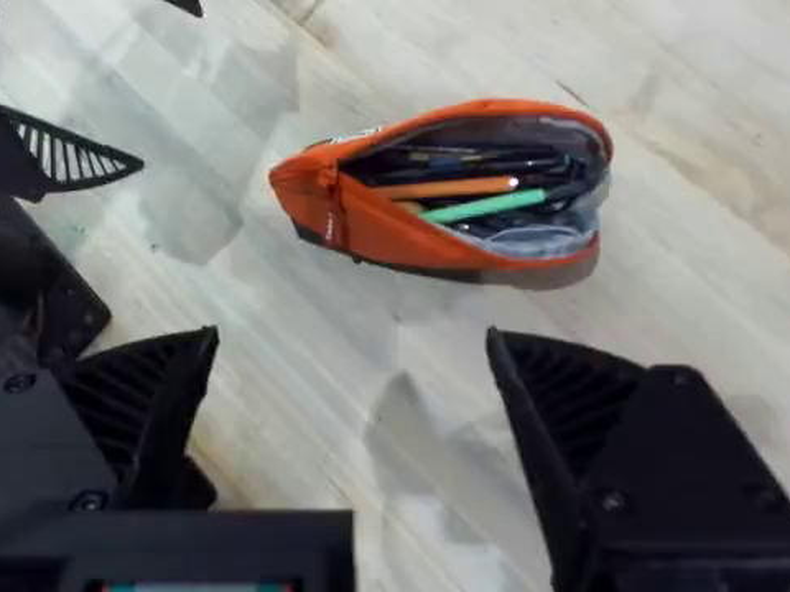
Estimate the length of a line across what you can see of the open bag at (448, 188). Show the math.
Real size ~ 23.5 cm
Edge pixels: (268, 180), (605, 195)
Size in the image = sqrt((605 - 268)**2 + (195 - 180)**2) = 337 px
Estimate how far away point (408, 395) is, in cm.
45.1
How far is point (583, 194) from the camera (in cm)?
39.9
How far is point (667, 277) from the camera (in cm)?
41.6
